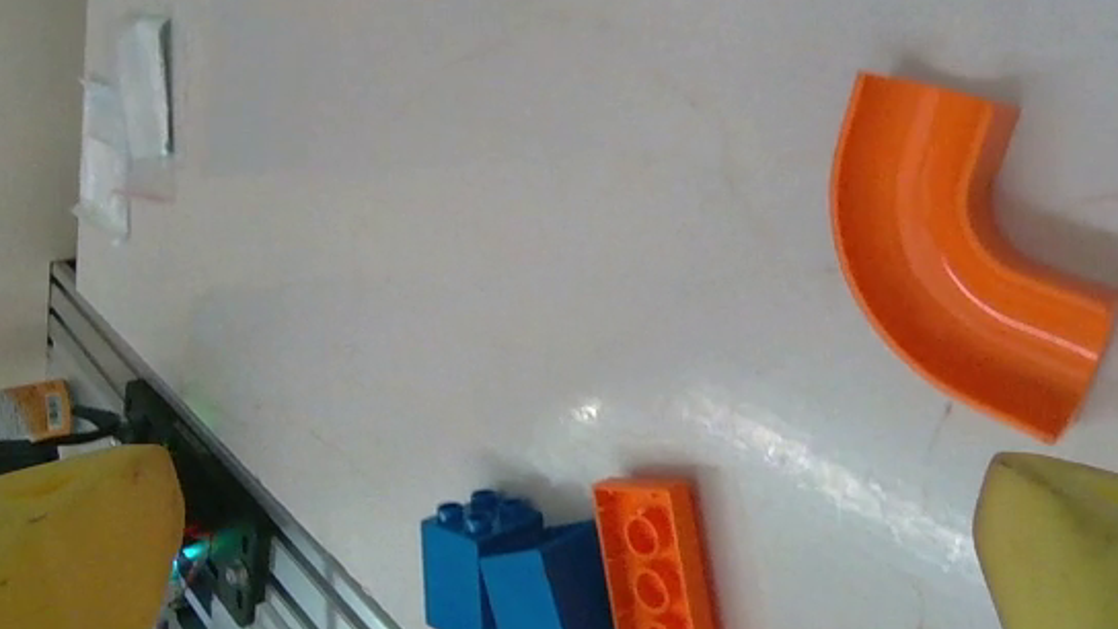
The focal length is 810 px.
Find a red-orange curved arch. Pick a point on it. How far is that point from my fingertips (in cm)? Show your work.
Where the fingertips would meet: at (579, 488), depth ≈ 9.4 cm
Red-orange curved arch: at (954, 251), depth ≈ 17.8 cm
Forward = object depth - fingertip depth = 17.8 - 9.4 = 8.4 cm
Right of the fingertips ≈ 8.5 cm
Down from the fingertips ≈ -2.2 cm
Total distance = √(forward² + right² + down²) = √(8.4² + 8.5² + (-2.2)²) = 12.2 cm
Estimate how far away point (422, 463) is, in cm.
34.0
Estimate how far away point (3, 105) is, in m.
0.639
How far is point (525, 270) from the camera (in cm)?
29.3
